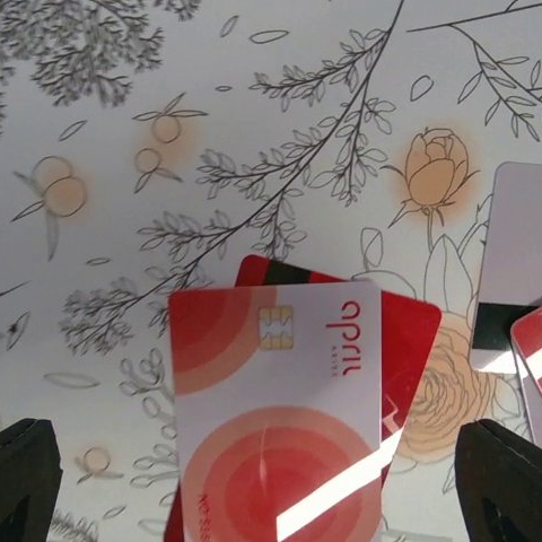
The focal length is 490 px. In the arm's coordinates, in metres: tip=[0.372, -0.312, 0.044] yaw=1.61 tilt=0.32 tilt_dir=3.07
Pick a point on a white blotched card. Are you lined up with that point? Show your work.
White blotched card: at (278, 419)
Going straight down, the gripper lands at: (255, 386)
Gap right in the image ≈ 0.006 m
Gap up in the image ≈ -0.009 m
Image right, in the arm's axes = (cos(yaw), sin(yaw)) = (cos(1.61), sin(1.61)) = (-0.039, 0.999)
Image up, in the arm's axes = (-sin(yaw), cos(yaw)) = (-0.999, -0.039)
Move = gap right × image right + gap up × image up = 0.006 × (-0.039, 0.999) + (-0.009) × (-0.999, -0.039) = (0.009, 0.006) m
New position = tip + move = (0.372, -0.312) + (0.009, 0.006) = (0.381, -0.306) m
Length of the move = √(0.009² + 0.006²) = 0.011 m
Lined up (within 0.02 m)? 0.011 < 0.02, so yes
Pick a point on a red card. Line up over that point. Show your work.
Red card: at (412, 340)
Going straight down, the gripper lands at: (255, 386)
Gap right in the image ≈ 0.041 m
Gap up in the image ≈ 0.011 m
Image right, in the arm's axes = (cos(yaw), sin(yaw)) = (cos(1.61), sin(1.61)) = (-0.039, 0.999)
Image up, in the arm's axes = (-sin(yaw), cos(yaw)) = (-0.999, -0.039)
Move = gap right × image right + gap up × image up = 0.041 × (-0.039, 0.999) + 0.011 × (-0.999, -0.039) = (-0.013, 0.041) m
New position = tip + move = (0.372, -0.312) + (-0.013, 0.041) = (0.359, -0.271) m
Length of the move = √((-0.013)² + 0.041²) = 0.043 m
Already lined up (within 0.02 m)? 0.043 ≥ 0.02, so no
